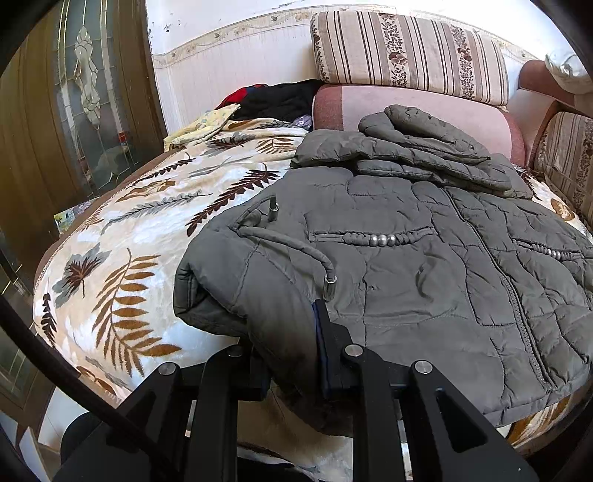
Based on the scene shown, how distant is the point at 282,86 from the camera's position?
0.765 m

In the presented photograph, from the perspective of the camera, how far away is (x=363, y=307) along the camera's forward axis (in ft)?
0.480

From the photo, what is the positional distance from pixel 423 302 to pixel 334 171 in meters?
0.252

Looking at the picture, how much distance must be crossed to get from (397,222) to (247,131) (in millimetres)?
624

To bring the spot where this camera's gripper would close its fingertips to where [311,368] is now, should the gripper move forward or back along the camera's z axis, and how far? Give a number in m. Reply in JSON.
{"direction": "back", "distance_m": 0.055}

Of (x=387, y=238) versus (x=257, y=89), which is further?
(x=257, y=89)

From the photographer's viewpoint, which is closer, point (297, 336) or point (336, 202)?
point (297, 336)

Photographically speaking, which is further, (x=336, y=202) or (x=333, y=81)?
(x=333, y=81)

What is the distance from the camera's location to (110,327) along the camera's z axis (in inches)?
7.02

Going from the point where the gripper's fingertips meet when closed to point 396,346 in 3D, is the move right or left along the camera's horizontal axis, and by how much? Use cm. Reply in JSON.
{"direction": "right", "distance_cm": 6.1}

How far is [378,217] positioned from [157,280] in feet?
0.839

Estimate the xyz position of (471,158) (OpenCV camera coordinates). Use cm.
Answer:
(31.5, -16.0, 29.4)

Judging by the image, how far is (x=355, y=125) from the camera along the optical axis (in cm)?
61.6

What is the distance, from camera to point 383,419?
45 millimetres

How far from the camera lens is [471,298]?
0.136m

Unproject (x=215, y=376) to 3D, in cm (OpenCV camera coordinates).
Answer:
(-2.6, 4.2, 6.4)

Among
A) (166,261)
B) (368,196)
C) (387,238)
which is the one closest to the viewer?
(387,238)

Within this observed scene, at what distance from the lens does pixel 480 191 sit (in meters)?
0.282

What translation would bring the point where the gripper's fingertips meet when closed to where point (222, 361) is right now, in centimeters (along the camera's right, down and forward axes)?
(-2.6, 0.6, -5.9)

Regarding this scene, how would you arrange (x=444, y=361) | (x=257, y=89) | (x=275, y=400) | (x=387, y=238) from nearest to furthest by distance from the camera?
(x=444, y=361) < (x=275, y=400) < (x=387, y=238) < (x=257, y=89)

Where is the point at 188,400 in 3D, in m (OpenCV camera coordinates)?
(-0.038, 0.054, 0.061)

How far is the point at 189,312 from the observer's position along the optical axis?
87 mm

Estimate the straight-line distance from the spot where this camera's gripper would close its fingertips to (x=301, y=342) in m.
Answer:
0.052

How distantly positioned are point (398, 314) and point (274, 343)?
0.098 meters

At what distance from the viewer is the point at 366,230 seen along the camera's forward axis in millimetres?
221

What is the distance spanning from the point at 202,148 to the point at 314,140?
427 millimetres

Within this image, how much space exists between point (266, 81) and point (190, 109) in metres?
0.469
